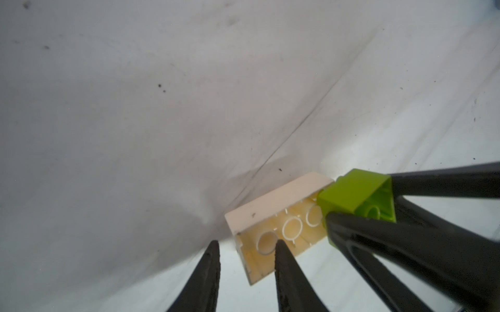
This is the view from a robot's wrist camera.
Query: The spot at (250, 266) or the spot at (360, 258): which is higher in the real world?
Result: The spot at (360, 258).
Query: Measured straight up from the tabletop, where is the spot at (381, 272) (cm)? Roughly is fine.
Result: 6 cm.
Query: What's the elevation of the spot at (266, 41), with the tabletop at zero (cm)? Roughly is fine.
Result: 0 cm.
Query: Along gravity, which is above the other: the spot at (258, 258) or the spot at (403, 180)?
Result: The spot at (403, 180).
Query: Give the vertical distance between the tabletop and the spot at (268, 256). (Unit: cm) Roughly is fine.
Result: 2 cm.
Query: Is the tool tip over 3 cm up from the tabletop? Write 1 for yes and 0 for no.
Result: 0.
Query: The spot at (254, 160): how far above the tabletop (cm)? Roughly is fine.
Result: 0 cm.
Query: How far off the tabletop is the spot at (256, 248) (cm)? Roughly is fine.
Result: 2 cm.
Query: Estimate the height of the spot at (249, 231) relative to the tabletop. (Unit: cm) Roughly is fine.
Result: 2 cm.
